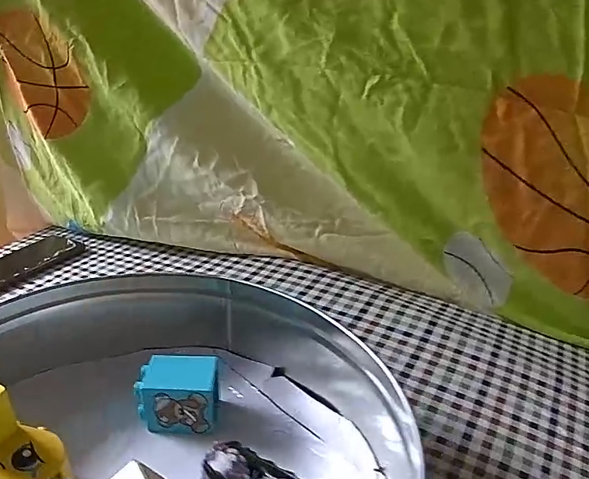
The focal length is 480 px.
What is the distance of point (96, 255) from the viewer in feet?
1.581

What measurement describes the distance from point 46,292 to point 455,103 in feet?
1.009

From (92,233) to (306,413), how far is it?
0.370 m

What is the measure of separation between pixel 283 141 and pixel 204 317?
18.3cm

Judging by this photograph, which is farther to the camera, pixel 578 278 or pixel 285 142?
pixel 285 142

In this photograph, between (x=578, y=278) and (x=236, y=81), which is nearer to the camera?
(x=578, y=278)

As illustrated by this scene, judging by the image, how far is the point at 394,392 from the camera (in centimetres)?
19.1

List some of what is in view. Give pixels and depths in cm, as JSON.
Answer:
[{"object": "black phone", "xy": [20, 270], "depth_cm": 43.2}, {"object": "blue brick", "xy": [180, 403], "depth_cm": 23.1}, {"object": "round metal tin", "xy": [386, 422], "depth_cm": 20.4}]

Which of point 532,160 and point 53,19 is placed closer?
point 532,160

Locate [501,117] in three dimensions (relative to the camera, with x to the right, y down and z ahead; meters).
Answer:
(0.150, -0.094, 0.316)

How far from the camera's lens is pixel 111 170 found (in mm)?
474

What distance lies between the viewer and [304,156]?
0.408 meters

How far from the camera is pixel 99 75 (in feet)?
1.441

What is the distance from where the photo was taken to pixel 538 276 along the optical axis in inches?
13.77

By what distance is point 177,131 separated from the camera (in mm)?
445

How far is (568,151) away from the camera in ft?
0.989

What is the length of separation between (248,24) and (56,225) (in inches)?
14.39

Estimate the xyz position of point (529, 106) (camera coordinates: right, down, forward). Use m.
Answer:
(0.168, -0.103, 0.304)
